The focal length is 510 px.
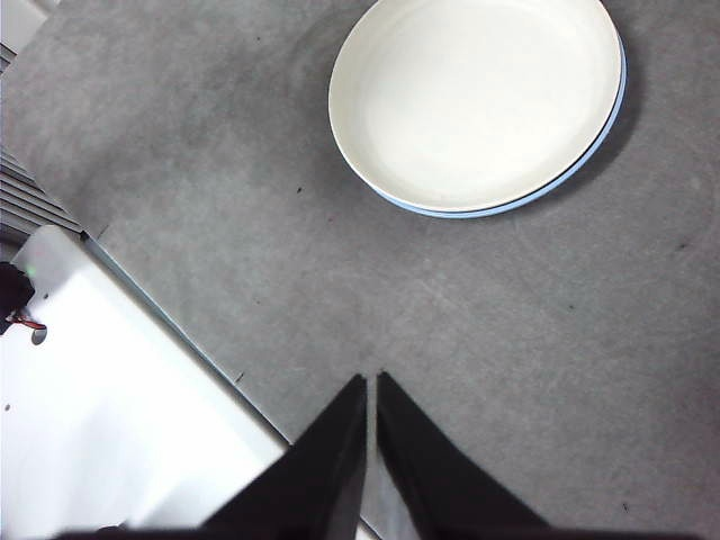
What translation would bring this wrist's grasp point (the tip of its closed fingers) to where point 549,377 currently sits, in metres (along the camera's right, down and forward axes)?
(0.109, 0.037, 0.188)

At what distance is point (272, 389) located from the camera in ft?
1.23

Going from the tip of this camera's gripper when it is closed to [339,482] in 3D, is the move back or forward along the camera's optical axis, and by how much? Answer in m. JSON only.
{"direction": "back", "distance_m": 0.043}

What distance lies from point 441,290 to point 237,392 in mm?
174

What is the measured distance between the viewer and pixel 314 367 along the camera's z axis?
1.210 feet

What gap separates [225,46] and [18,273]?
29.9 cm

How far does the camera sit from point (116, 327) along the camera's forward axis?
44.3 cm

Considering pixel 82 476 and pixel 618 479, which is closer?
pixel 618 479

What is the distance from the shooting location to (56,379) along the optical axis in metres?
0.45

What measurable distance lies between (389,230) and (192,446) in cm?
21.9

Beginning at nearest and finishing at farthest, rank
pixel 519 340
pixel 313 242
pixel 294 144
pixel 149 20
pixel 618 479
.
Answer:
pixel 618 479, pixel 519 340, pixel 313 242, pixel 294 144, pixel 149 20

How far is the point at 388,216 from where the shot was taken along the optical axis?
386 millimetres

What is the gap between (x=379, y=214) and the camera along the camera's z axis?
39.0 cm

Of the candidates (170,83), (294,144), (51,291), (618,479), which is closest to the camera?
(618,479)

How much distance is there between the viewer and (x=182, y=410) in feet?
1.29

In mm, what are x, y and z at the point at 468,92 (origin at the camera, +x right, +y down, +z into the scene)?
(75, -133, 385)

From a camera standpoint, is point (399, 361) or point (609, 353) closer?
point (609, 353)

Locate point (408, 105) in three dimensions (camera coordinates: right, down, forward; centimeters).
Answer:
(3.2, -12.9, 40.1)

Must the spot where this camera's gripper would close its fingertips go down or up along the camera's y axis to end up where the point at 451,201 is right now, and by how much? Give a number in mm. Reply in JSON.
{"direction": "up", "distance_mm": 77}

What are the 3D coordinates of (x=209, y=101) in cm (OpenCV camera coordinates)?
(-15.3, -16.1, 49.1)

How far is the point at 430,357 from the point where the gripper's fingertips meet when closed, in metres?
0.22

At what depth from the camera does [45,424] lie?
1.440 feet

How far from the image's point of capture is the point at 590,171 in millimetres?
340

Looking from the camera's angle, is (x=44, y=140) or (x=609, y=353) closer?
(x=609, y=353)

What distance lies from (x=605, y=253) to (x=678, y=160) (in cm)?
7.6

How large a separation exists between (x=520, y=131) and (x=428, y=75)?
0.09 metres

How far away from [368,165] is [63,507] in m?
0.36
